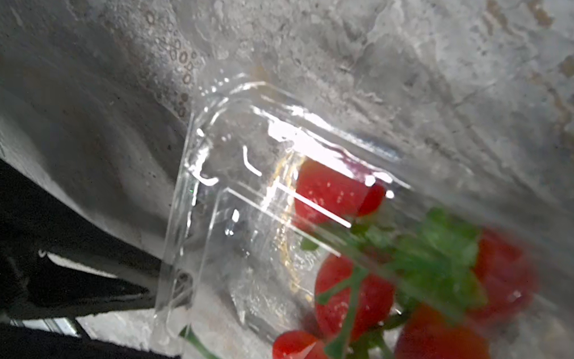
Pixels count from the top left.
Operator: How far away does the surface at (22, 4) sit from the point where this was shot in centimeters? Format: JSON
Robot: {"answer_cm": 18.1}
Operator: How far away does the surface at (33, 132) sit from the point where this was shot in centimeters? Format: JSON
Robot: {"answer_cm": 19.6}
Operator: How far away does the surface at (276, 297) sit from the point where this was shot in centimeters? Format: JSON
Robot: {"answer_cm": 14.0}
